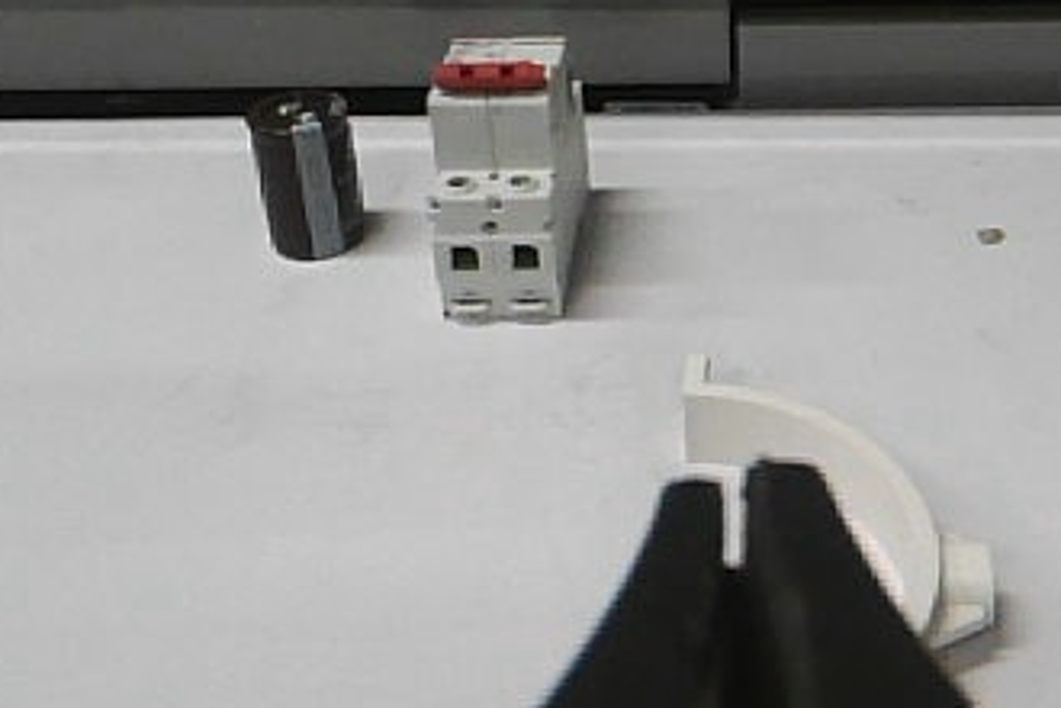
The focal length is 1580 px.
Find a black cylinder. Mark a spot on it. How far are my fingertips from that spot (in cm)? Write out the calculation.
Where the fingertips would meet: pixel (779, 597), depth ≈ 11.7 cm
Black cylinder: pixel (303, 143), depth ≈ 47.8 cm
Forward = object depth − fingertip depth = 47.8 − 11.7 = 36.1 cm
Right of the fingertips ≈ -13.4 cm
Down from the fingertips ≈ -3.8 cm
Straight-line distance = √(forward² + right² + down²) = √(36.1² + (-13.4)² + (-3.8)²) = 38.7 cm
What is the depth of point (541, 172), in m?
0.454
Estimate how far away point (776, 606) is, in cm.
9.2
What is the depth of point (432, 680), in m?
0.345
